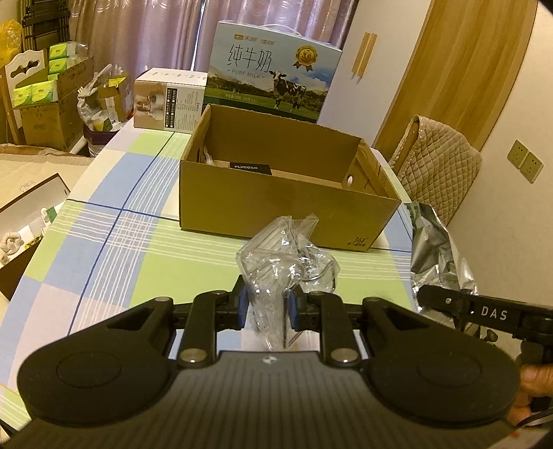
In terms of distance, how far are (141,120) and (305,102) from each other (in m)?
0.41

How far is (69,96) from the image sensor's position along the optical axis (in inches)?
31.48

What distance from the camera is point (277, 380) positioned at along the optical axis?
0.169ft

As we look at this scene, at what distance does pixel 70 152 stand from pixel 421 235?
4.414 feet

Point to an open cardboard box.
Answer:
(276, 210)

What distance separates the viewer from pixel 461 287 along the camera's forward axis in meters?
0.17

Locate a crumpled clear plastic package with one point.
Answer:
[287,263]

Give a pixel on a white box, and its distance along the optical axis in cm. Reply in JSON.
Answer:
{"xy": [166, 104], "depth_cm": 54.1}

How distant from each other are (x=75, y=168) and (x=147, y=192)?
670 mm

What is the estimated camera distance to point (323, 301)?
9.5 centimetres

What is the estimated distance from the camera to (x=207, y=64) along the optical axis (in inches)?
52.41

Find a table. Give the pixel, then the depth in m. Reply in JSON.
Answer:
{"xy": [113, 241], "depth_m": 0.344}

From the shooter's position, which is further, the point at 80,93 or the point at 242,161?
the point at 80,93

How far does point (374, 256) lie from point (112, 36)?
1840mm

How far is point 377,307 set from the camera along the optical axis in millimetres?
86

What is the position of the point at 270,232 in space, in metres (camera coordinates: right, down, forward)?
(0.001, 0.008, 0.157)

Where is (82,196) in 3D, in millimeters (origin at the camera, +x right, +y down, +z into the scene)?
(-343, -42, 383)

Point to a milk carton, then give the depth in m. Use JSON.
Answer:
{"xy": [273, 76], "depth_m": 0.501}

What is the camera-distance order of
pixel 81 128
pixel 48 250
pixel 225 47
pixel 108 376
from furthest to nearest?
1. pixel 81 128
2. pixel 225 47
3. pixel 48 250
4. pixel 108 376

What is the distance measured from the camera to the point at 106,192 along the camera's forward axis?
15.99 inches

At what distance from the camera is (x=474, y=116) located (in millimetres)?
694
